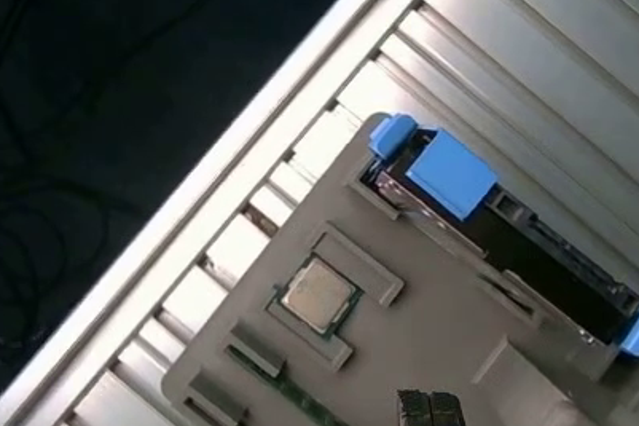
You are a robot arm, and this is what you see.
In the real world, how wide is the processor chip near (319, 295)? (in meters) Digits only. 0.036
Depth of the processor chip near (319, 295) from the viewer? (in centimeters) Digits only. 35.5
